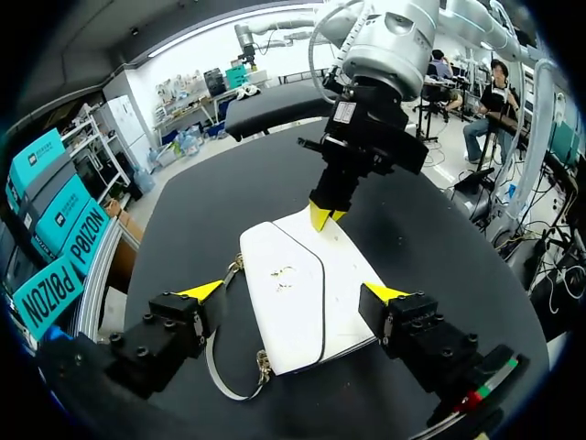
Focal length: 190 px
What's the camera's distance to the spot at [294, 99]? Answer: 102.3 cm.
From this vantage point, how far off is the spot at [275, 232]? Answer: 26.0 cm.
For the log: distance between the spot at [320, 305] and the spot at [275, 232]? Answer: 11.9 cm.
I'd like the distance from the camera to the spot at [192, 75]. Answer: 305.8 cm.
